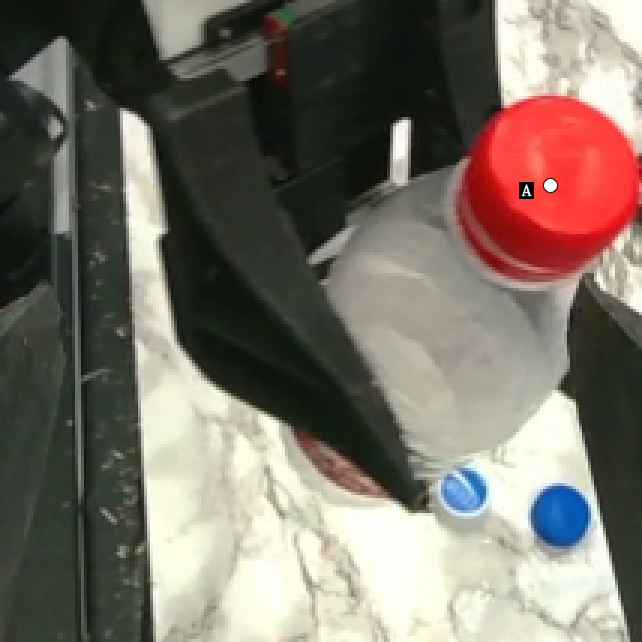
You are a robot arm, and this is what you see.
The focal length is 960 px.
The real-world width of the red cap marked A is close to 1.4 in.
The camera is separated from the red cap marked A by 6.7 in.
